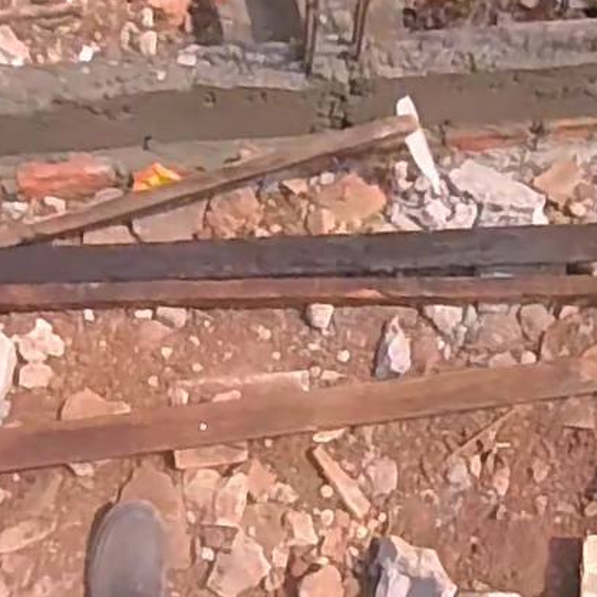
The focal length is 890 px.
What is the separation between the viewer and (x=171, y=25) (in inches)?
64.68

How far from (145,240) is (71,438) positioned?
394mm

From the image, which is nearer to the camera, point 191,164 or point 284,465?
point 284,465

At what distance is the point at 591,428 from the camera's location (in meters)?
1.41

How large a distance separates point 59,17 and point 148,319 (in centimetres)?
58.5

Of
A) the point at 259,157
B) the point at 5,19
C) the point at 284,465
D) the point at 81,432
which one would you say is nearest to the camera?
the point at 81,432

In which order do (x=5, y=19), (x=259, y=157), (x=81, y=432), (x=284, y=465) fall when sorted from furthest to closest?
(x=5, y=19) → (x=259, y=157) → (x=284, y=465) → (x=81, y=432)

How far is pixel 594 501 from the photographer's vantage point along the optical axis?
1396 mm

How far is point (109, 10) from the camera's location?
1628mm

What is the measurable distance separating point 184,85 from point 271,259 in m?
0.29

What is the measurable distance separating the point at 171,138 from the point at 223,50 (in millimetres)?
156

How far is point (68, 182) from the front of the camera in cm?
147.2

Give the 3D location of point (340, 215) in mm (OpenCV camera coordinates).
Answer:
(70, -132, 1486)

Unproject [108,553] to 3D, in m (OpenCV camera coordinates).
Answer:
(-0.259, 0.346, 1.179)

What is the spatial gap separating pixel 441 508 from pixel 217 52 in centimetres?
77.6

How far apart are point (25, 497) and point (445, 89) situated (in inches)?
35.68

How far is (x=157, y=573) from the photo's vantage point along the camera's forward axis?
1.17 m

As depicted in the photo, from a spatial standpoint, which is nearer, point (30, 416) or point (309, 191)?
point (30, 416)

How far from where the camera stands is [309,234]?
4.744 feet

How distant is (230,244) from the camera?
54.44 inches

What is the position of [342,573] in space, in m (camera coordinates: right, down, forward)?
(0.065, 0.410, 1.284)

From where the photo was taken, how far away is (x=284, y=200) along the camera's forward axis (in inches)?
58.54

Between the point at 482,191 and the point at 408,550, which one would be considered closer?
the point at 408,550
